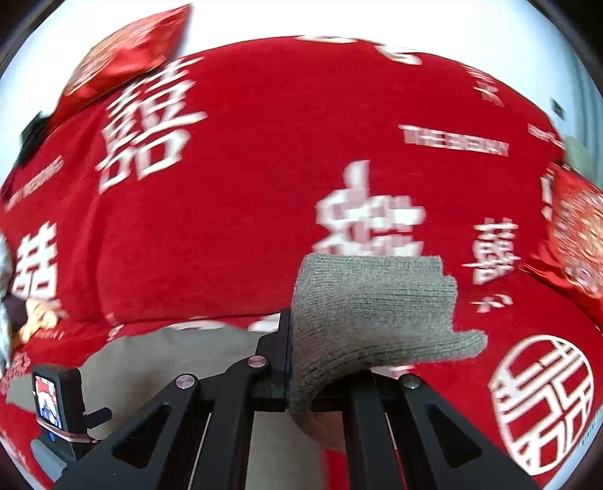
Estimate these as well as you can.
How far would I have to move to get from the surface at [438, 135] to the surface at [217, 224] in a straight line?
42.2 cm.
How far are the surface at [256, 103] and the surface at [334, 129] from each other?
12.5 cm.
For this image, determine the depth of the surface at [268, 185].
32.0 cm.
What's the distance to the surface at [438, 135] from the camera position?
33.0 cm.
